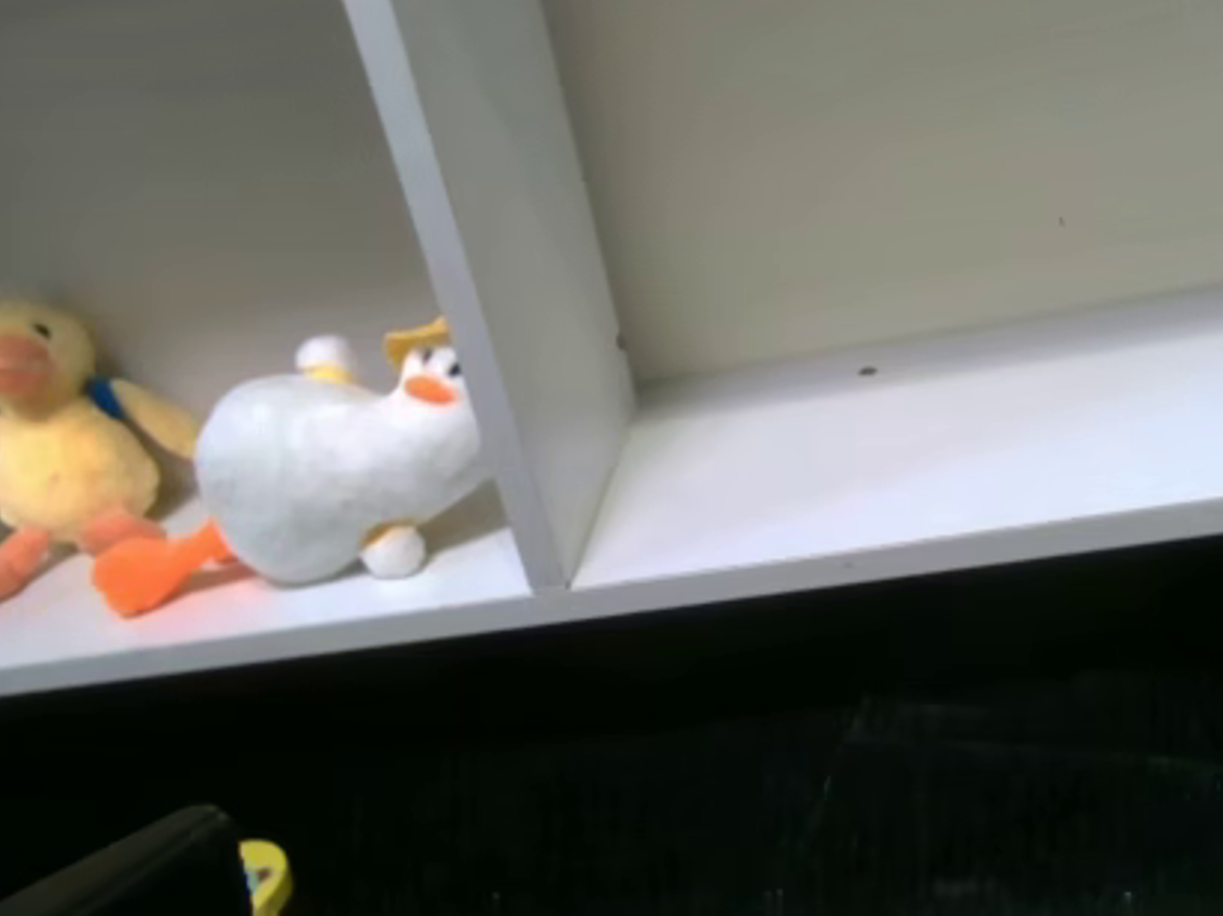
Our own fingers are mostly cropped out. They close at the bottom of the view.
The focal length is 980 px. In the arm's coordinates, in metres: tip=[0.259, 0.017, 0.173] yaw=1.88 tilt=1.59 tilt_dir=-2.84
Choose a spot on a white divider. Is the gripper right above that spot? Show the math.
White divider: pixel (453, 46)
Spot straight below the gripper: below the picture
Gap right in the picture ≈ -0.064 m
Gap up in the picture ≈ 0.256 m
Picture right, in the arm's axes = (cos(yaw), sin(yaw)) = (cos(1.88), sin(1.88)) = (-0.304, 0.953)
Picture up, in the arm's axes = (-sin(yaw), cos(yaw)) = (-0.953, -0.304)
Move = gap right × picture right + gap up × picture up = -0.064 × (-0.304, 0.953) + 0.256 × (-0.953, -0.304) = (-0.225, -0.139) m
New position = tip + move = (0.259, 0.017) + (-0.225, -0.139) = (0.034, -0.122) m
Length of the move = √((-0.225)² + (-0.139)²) = 0.264 m
Lined up (within 0.02 m)? 0.264 ≥ 0.02, so no
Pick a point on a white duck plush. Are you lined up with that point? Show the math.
White duck plush: pixel (334, 462)
Spot straight below the gripper: below the picture
Gap right in the picture ≈ -0.145 m
Gap up in the picture ≈ 0.240 m
Picture right, in the arm's axes = (cos(yaw), sin(yaw)) = (cos(1.88), sin(1.88)) = (-0.304, 0.953)
Picture up, in the arm's axes = (-sin(yaw), cos(yaw)) = (-0.953, -0.304)
Move = gap right × picture right + gap up × picture up = -0.145 × (-0.304, 0.953) + 0.240 × (-0.953, -0.304) = (-0.185, -0.211) m
New position = tip + move = (0.259, 0.017) + (-0.185, -0.211) = (0.074, -0.194) m
Length of the move = √((-0.185)² + (-0.211)²) = 0.281 m
Lined up (within 0.02 m)? 0.281 ≥ 0.02, so no
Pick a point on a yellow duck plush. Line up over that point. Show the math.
Yellow duck plush: pixel (75, 471)
Spot straight below the gripper: below the picture
Gap right in the picture ≈ -0.302 m
Gap up in the picture ≈ 0.320 m
Picture right, in the arm's axes = (cos(yaw), sin(yaw)) = (cos(1.88), sin(1.88)) = (-0.304, 0.953)
Picture up, in the arm's axes = (-sin(yaw), cos(yaw)) = (-0.953, -0.304)
Move = gap right × picture right + gap up × picture up = -0.302 × (-0.304, 0.953) + 0.320 × (-0.953, -0.304) = (-0.213, -0.385) m
New position = tip + move = (0.259, 0.017) + (-0.213, -0.385) = (0.046, -0.368) m
Length of the move = √((-0.213)² + (-0.385)²) = 0.440 m
Lined up already (within 0.02 m)? 0.440 ≥ 0.02, so no
